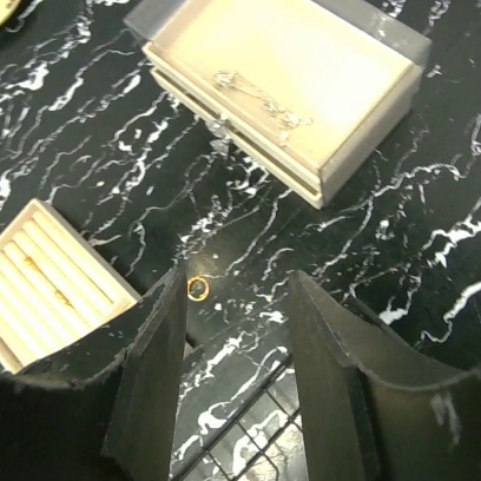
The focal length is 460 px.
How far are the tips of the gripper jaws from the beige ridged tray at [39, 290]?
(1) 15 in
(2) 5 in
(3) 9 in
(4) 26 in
(1)
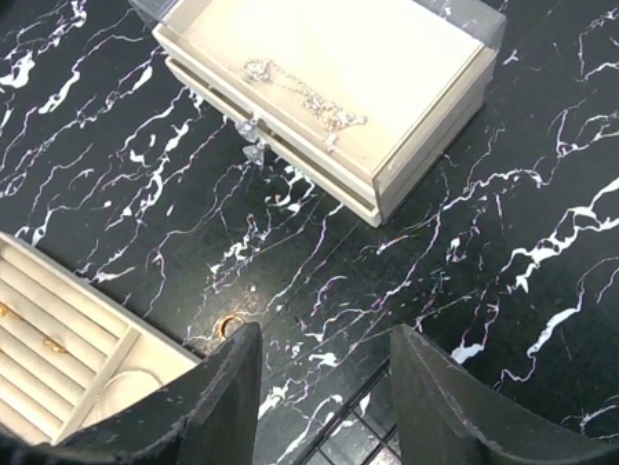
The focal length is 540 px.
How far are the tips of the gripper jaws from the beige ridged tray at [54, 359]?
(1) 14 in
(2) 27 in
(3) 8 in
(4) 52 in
(1)
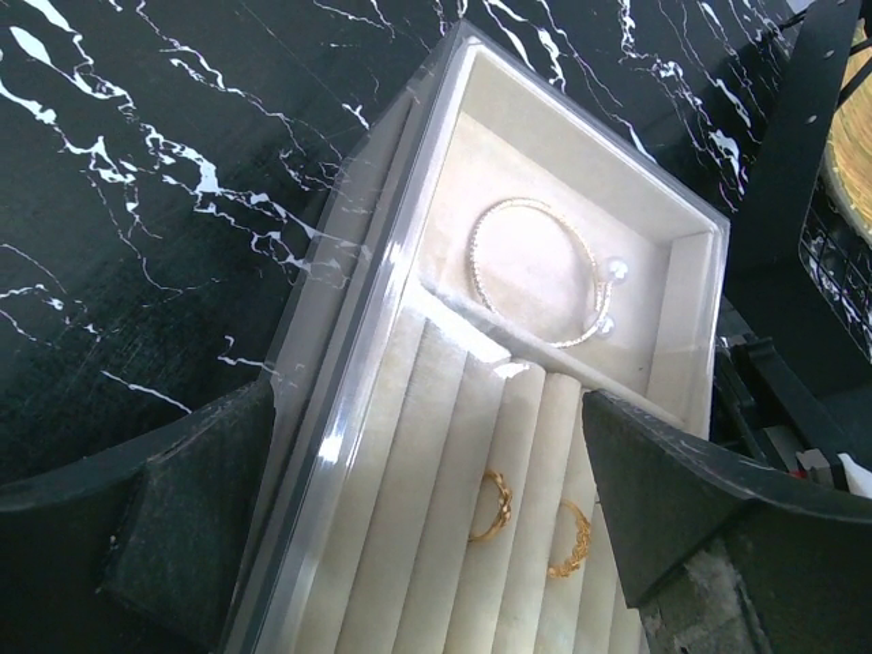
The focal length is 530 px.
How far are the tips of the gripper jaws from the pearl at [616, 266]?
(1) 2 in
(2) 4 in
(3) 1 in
(2)
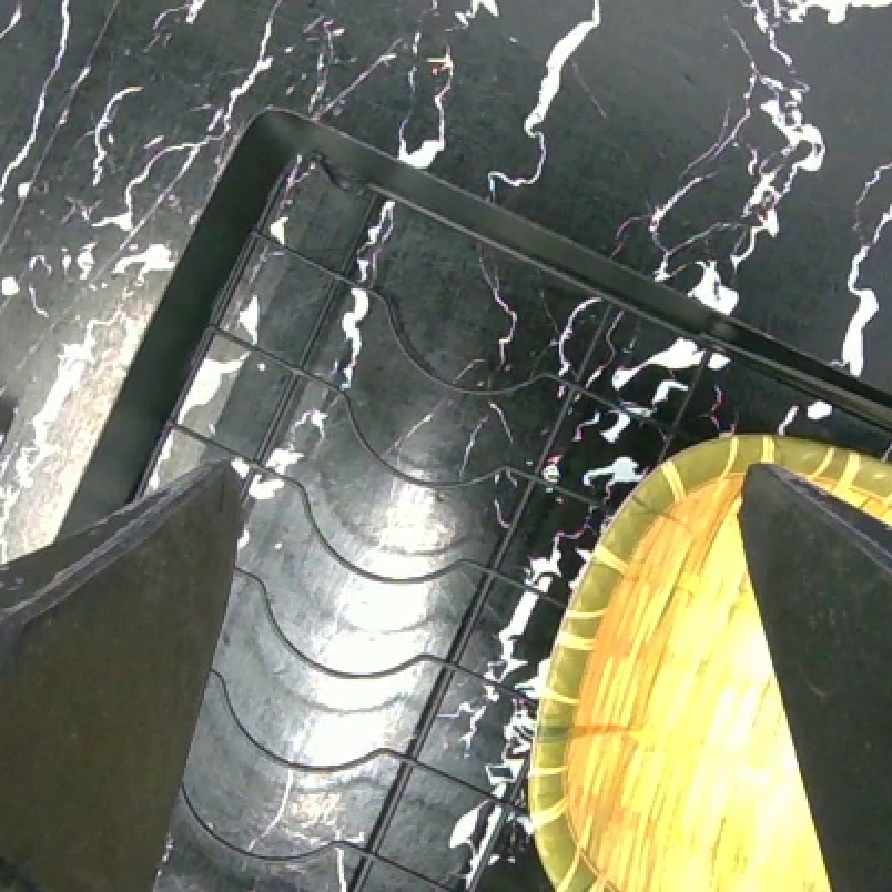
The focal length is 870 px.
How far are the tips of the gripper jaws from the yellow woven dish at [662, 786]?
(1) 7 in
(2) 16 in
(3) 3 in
(1)
